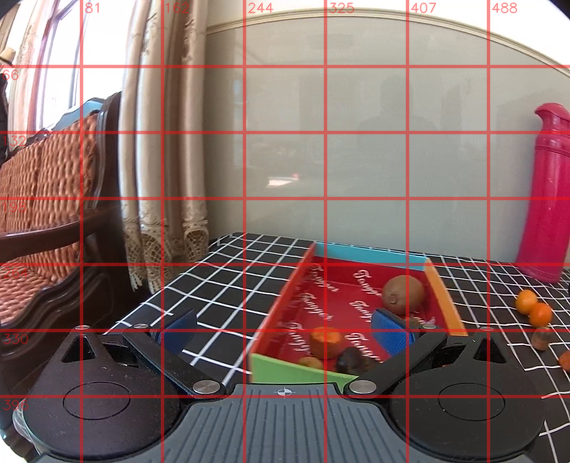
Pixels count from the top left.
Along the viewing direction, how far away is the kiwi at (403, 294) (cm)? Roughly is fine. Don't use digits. twenty-eight centimetres
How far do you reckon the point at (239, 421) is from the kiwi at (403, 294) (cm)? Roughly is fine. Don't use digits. twenty-seven centimetres
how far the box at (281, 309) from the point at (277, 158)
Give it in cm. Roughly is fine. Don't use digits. forty-two centimetres
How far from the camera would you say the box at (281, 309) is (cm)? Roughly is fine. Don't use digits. twenty-three centimetres
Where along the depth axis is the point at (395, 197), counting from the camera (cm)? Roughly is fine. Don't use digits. fifty-two centimetres
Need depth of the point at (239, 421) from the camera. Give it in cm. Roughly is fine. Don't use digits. five centimetres
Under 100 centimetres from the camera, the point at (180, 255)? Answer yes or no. yes
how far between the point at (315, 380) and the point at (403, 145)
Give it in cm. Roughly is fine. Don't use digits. fifty centimetres
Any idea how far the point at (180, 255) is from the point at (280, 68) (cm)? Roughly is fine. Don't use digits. forty-nine centimetres
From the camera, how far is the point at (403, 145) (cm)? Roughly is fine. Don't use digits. forty-eight centimetres
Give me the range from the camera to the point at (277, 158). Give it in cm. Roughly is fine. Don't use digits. fifty-seven centimetres
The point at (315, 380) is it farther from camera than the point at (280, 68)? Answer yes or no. no
